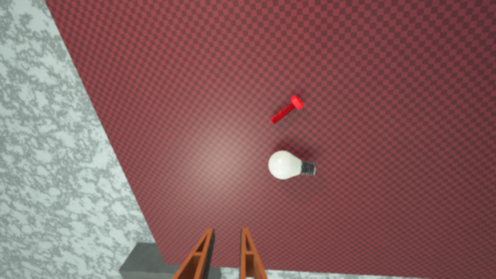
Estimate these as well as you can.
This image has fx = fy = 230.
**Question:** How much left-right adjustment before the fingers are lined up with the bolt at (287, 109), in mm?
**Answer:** Right 78 mm

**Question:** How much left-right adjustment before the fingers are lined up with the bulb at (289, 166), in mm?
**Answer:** Right 84 mm

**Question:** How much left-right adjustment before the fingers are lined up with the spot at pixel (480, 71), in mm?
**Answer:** Right 343 mm

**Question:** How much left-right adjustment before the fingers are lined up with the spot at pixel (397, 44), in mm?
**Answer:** Right 225 mm

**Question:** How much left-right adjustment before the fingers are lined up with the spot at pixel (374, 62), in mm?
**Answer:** Right 201 mm

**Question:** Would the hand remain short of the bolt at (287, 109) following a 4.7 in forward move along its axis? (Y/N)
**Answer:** Y

